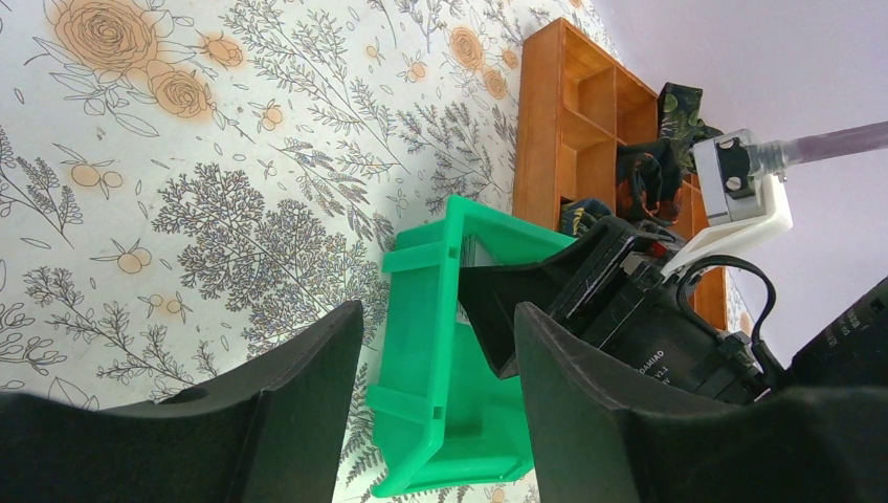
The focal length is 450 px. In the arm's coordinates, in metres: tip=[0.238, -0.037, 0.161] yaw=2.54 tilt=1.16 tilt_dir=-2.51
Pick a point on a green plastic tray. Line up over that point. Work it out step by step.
Green plastic tray: at (423, 437)
Where the gripper would land: (285, 321)
Gap right in the image ~ 0.054 m
Gap up in the image ~ -0.061 m
Image right, in the arm's axes = (cos(yaw), sin(yaw)) = (cos(2.54), sin(2.54)) = (-0.824, 0.566)
Image up, in the arm's axes = (-sin(yaw), cos(yaw)) = (-0.566, -0.824)
Move = gap right * image right + gap up * image up = 0.054 * (-0.824, 0.566) + (-0.061) * (-0.566, -0.824) = (-0.010, 0.081) m
New position = tip + move = (0.238, -0.037) + (-0.010, 0.081) = (0.228, 0.044) m
Length of the move = sqrt((-0.010)**2 + 0.081**2) = 0.082 m
Already lined up (within 0.02 m)? 0.082 >= 0.02, so no
